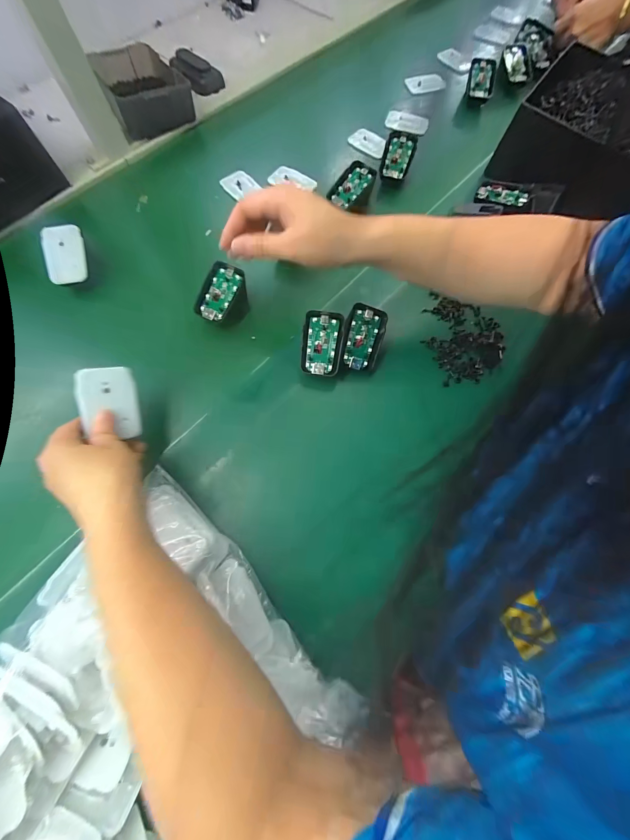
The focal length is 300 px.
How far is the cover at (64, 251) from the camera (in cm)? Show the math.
Edge pixels: (60, 225), (69, 285)
Real span ≈ 7.4 cm
Span in the image = √((69 - 60)² + (285 - 225)²) = 61 px
Depth = focal length · real span / span in the image = 300 · 7.4 / 61 = 36.4 cm
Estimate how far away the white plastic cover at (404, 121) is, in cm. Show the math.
Edge pixels: (385, 117), (428, 127)
Real span ≈ 7.4 cm
Span in the image = √((428 - 385)² + (127 - 117)²) = 44 px
Depth = focal length · real span / span in the image = 300 · 7.4 / 44 = 50.5 cm
